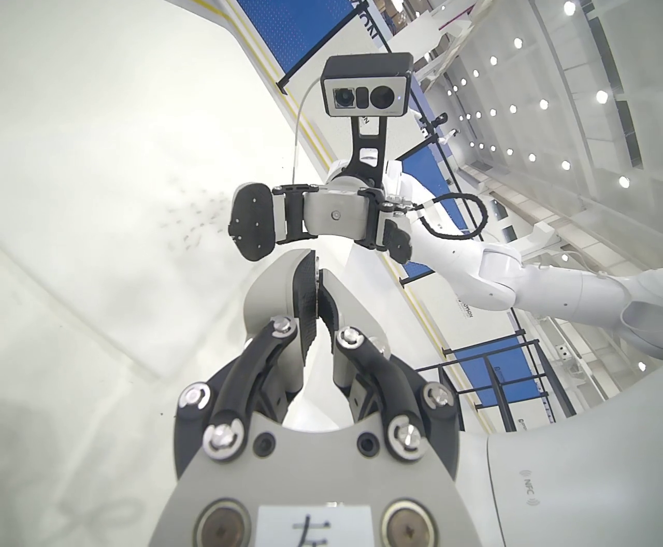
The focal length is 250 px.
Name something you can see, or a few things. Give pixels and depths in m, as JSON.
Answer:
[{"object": "scuffed white table", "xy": [154, 182], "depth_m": 0.240}]

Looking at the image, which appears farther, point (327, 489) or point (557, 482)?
point (557, 482)

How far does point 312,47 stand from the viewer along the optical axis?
2.455 metres

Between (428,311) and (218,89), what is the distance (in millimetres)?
4012

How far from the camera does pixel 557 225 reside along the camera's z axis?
4537mm

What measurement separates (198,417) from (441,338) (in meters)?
4.470

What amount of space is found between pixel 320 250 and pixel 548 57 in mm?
5585

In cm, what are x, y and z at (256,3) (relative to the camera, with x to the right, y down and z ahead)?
(-67.2, -276.8, 233.1)

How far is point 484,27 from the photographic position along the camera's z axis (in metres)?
4.022

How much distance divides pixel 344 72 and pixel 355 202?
94 mm

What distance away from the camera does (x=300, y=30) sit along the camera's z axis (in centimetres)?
239.1

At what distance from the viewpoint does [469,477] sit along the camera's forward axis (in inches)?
11.53

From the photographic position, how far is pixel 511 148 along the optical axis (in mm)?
5256

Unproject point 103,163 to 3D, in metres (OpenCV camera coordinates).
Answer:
(-0.191, -0.096, 0.204)

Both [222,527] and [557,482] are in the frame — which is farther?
[557,482]

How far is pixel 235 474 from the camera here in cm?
5.2

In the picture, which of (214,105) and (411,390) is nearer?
(411,390)

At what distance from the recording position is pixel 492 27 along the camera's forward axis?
3.889 metres
